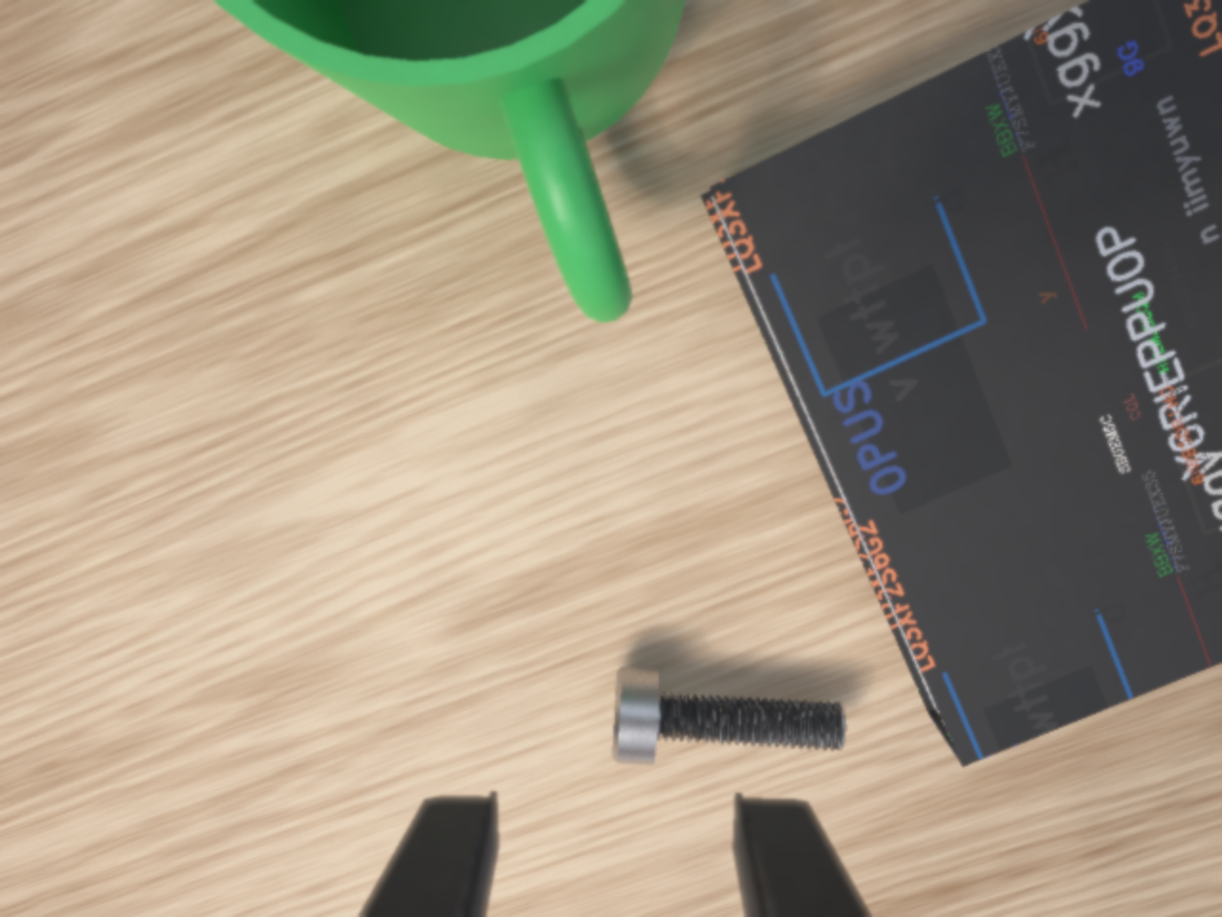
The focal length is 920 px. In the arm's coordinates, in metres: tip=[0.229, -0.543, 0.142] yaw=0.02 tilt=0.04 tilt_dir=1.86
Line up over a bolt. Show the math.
Bolt: pixel (715, 719)
Going straight down, the gripper lands at: (623, 497)
Offset right in the image ≈ 0.022 m
Offset up in the image ≈ -0.049 m
Image right, in the arm's axes = (cos(yaw), sin(yaw)) = (cos(0.02), sin(0.02)) = (1.000, 0.020)
Image up, in the arm's axes = (-sin(yaw), cos(yaw)) = (-0.020, 1.000)
Move = offset right × image right + offset up × image up = 0.022 × (1.000, 0.020) + (-0.049) × (-0.020, 1.000) = (0.023, -0.049) m
Goal = tip + move = (0.229, -0.543) + (0.023, -0.049) = (0.252, -0.592) m
Length of the move = √(0.023² + (-0.049)²) = 0.054 m
Lined up already (within 0.02 m)? 0.054 ≥ 0.02, so no
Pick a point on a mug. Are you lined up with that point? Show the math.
Mug: pixel (487, 83)
Going straight down, the gripper lands at: (623, 497)
Offset right in the image ≈ -0.018 m
Offset up in the image ≈ 0.079 m
Image right, in the arm's axes = (cos(yaw), sin(yaw)) = (cos(0.02), sin(0.02)) = (1.000, 0.020)
Image up, in the arm's axes = (-sin(yaw), cos(yaw)) = (-0.020, 1.000)
Move = offset right × image right + offset up × image up = -0.018 × (1.000, 0.020) + 0.079 × (-0.020, 1.000) = (-0.020, 0.079) m
Goal = tip + move = (0.229, -0.543) + (-0.020, 0.079) = (0.209, -0.464) m
Length of the move = √((-0.020)² + 0.079²) = 0.081 m
Lined up (within 0.02 m)? 0.081 ≥ 0.02, so no
